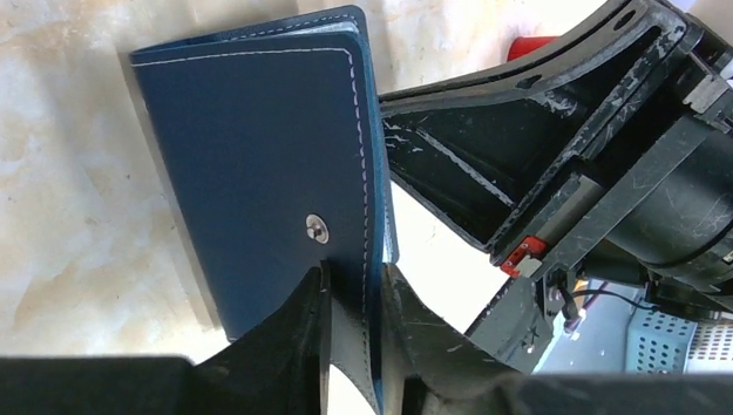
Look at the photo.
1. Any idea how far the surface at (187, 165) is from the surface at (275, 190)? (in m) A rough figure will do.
It comes to 0.04 meters.
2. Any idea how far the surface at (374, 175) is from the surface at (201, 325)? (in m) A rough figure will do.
It comes to 0.11 meters.
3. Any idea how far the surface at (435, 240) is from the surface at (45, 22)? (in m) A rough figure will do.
It comes to 0.23 meters.
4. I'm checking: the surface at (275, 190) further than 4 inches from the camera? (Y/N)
Y
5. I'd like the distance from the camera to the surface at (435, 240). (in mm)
305 millimeters, roughly.
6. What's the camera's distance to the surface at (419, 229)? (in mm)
Estimated at 288 millimeters.
